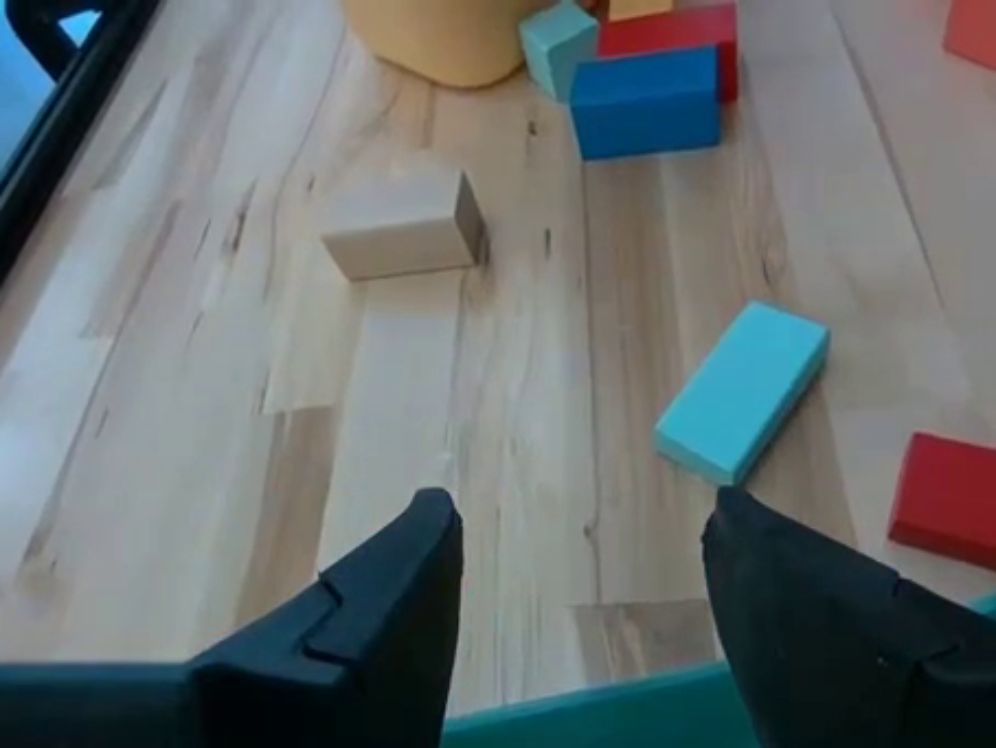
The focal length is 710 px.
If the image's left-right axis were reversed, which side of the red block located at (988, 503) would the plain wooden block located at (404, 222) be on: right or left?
Right

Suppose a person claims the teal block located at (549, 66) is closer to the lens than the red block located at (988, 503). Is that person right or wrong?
Wrong

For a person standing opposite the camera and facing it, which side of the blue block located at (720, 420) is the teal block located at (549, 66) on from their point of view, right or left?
Right

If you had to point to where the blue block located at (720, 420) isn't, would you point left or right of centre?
Left

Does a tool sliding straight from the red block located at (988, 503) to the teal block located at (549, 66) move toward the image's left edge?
Yes

